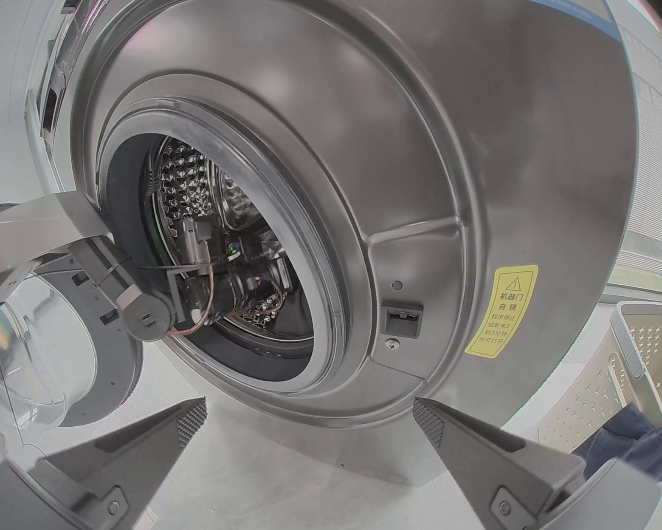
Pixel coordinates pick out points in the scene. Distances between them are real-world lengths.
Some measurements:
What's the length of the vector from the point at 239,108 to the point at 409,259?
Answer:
The distance is about 10.0 cm.
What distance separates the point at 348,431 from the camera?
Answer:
Looks like 20.8 cm.
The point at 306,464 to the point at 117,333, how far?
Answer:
46.9 cm or so.
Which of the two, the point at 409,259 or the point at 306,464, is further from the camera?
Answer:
I think the point at 306,464.
